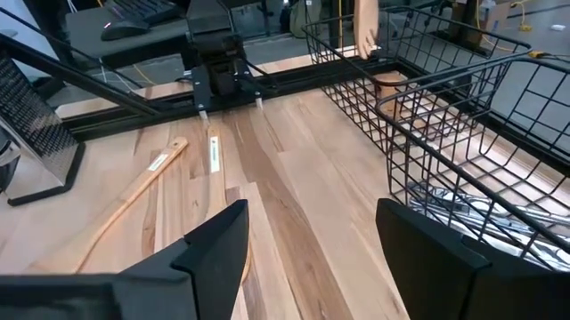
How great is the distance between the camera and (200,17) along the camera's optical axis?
1.497ft

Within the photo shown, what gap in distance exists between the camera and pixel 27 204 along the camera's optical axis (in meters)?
0.396

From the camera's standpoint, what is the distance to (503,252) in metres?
0.065

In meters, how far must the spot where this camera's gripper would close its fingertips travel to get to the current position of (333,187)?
0.268

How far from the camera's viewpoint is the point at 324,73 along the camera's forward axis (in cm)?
60.1

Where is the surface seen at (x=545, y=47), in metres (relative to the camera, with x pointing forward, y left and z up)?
(2.683, -2.371, 1.055)

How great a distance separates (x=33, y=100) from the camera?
400 millimetres

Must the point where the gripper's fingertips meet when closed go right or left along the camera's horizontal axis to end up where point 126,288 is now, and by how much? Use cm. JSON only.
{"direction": "left", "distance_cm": 3.2}

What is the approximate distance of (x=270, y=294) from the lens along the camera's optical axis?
10.72 inches

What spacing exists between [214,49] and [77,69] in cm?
21.2

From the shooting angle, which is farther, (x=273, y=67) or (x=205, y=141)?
(x=273, y=67)

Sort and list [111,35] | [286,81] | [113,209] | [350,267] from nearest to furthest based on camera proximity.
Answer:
[350,267] → [113,209] → [286,81] → [111,35]

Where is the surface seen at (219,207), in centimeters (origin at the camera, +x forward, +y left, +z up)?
(36.2, 9.1, -5.9)

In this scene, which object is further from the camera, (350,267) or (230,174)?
(230,174)

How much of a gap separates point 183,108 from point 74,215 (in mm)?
247

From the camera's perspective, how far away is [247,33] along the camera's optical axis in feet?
11.216

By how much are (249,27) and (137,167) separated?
3374 mm

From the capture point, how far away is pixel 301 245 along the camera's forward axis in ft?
1.019

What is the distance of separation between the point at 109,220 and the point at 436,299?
1.267 ft

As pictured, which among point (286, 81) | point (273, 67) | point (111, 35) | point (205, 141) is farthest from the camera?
point (111, 35)

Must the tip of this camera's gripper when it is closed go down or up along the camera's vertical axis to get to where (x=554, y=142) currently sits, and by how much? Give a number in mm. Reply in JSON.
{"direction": "up", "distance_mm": 41}

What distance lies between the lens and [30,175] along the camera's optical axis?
38.3 cm

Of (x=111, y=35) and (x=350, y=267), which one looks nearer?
(x=350, y=267)

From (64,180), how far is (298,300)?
378 mm

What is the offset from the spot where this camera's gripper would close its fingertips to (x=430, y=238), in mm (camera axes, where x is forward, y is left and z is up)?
(-36, -25, -1)

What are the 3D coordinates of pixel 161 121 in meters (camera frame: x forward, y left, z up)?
(0.529, 0.239, 0.071)

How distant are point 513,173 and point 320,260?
273 millimetres
